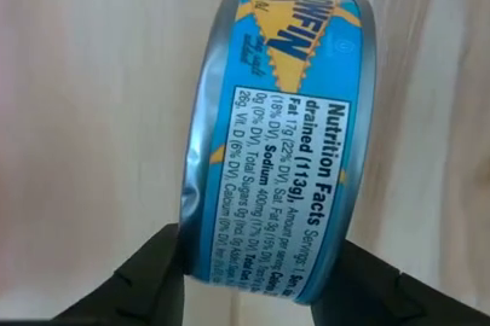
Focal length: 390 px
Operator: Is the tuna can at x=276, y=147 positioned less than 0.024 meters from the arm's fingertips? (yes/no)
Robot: no
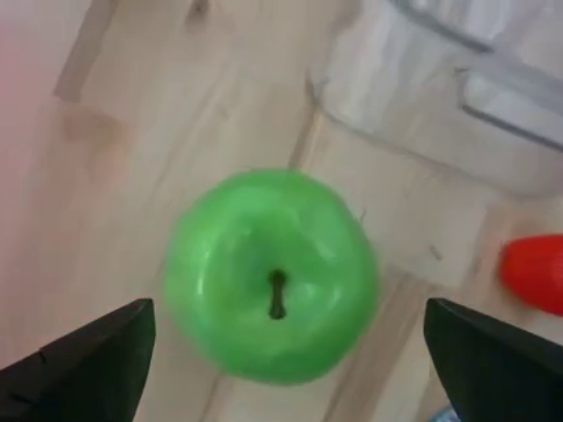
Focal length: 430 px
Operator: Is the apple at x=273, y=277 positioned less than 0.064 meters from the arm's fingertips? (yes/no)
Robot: yes
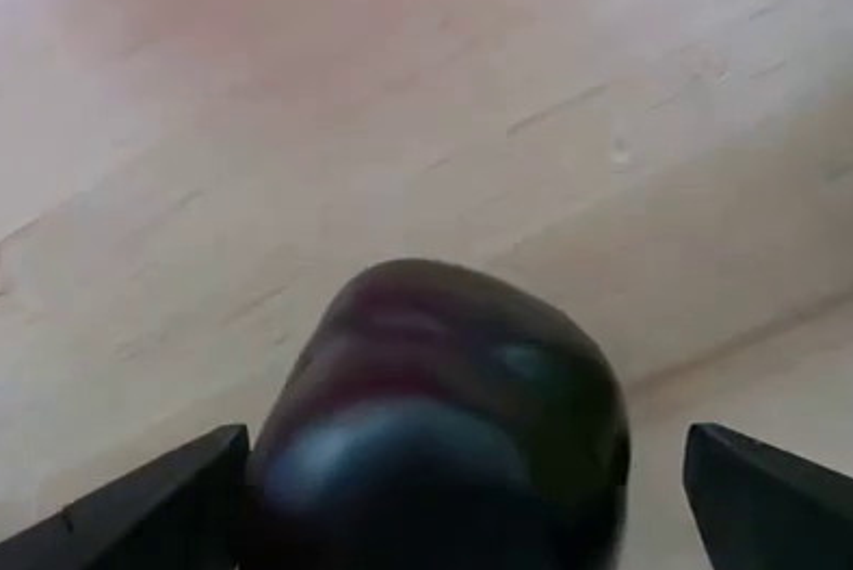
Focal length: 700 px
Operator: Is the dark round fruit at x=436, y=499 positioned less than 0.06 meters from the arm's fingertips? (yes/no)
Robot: yes
